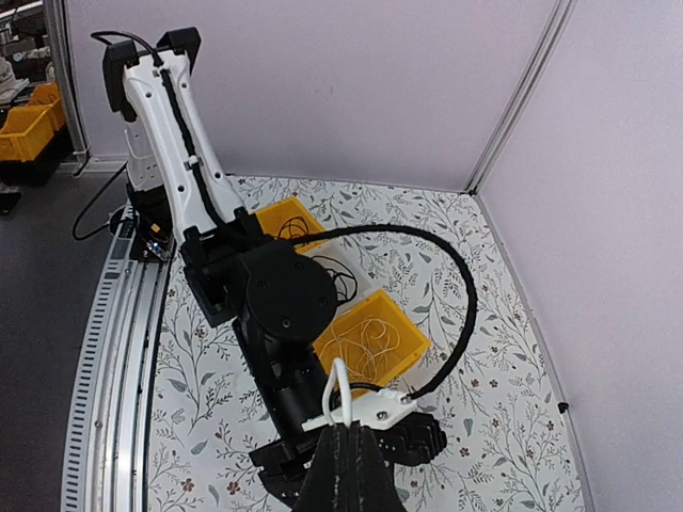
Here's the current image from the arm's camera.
Prompt: Estimate the distance that separates the point at [294, 363] and the point at [586, 367].
(A) 59 cm (B) 106 cm (C) 33 cm
Response: (A)

Prompt: Guess how far the point at [167, 230] is from the lens.
(A) 120 cm (B) 63 cm (C) 17 cm (D) 33 cm
Response: (B)

Prompt: In this image, which is closer: the point at [297, 348] or the point at [497, 468]?
(A) the point at [497, 468] (B) the point at [297, 348]
Response: (B)

Prompt: what is distance of the point at [129, 442] to the camera
(A) 28 cm (B) 58 cm (C) 82 cm (D) 40 cm
Response: (D)

Prompt: How far away from the viewer does the point at [294, 363] sit?
(A) 17 cm (B) 26 cm (C) 41 cm (D) 11 cm
Response: (B)

Prompt: The point at [586, 367] — depth?
(A) 15 cm (B) 108 cm (C) 56 cm (D) 29 cm
Response: (C)

Prompt: Depth reading at the point at [67, 426]?
(A) 80 cm (B) 39 cm (C) 19 cm (D) 9 cm
Response: (B)

